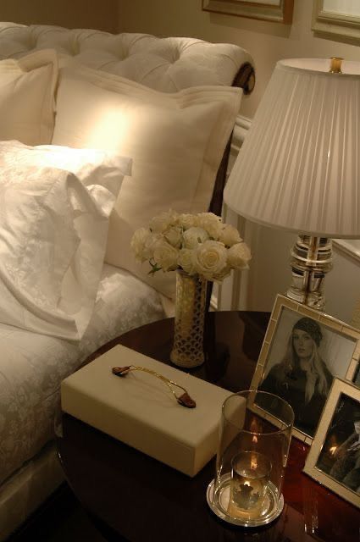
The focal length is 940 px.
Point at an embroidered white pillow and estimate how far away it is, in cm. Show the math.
Pixel: (151, 145)
Edges: (110, 74), (173, 294)
Size in the image = √((173 - 110)² + (294 - 74)²) = 229 px
True size ≈ 53.2 cm
Depth = focal length × true size / size in the image = 940 × 53.2 / 229 = 218.4 cm
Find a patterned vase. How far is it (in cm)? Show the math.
Pixel: (189, 320)
Edges: (187, 367), (191, 276)
Size in the image = √((191 - 187)² + (367 - 276)²) = 91 px
True size ≈ 17.9 cm
Depth = focal length × true size / size in the image = 940 × 17.9 / 91 = 184.9 cm
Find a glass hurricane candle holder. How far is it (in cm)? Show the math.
Pixel: (251, 458)
Edges: (240, 524), (261, 392)
Size in the image = √((261 - 240)² + (524 - 392)²) = 134 px
True size ≈ 21.9 cm
Depth = focal length × true size / size in the image = 940 × 21.9 / 134 = 153.6 cm
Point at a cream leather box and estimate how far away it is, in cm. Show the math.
Pixel: (147, 408)
Edges: (69, 376), (217, 437)
Size in the image = √((217 - 69)² + (437 - 376)²) = 160 px
True size ≈ 28.3 cm
Depth = focal length × true size / size in the image = 940 × 28.3 / 160 = 166.3 cm
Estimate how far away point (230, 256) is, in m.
1.78
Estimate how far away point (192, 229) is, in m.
1.78
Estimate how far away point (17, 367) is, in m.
1.88
